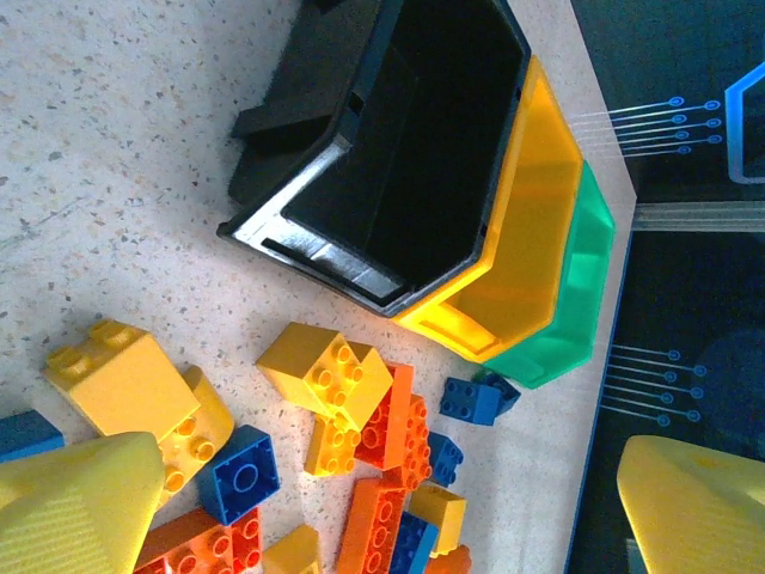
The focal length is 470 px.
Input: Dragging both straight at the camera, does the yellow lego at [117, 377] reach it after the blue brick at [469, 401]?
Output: No
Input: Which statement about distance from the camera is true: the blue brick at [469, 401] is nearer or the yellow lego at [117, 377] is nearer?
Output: The yellow lego is nearer
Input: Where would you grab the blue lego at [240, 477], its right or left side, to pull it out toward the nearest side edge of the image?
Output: Left
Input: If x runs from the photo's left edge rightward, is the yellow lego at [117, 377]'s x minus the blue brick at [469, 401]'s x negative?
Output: Yes
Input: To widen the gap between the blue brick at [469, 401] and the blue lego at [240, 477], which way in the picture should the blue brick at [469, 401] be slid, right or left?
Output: Right
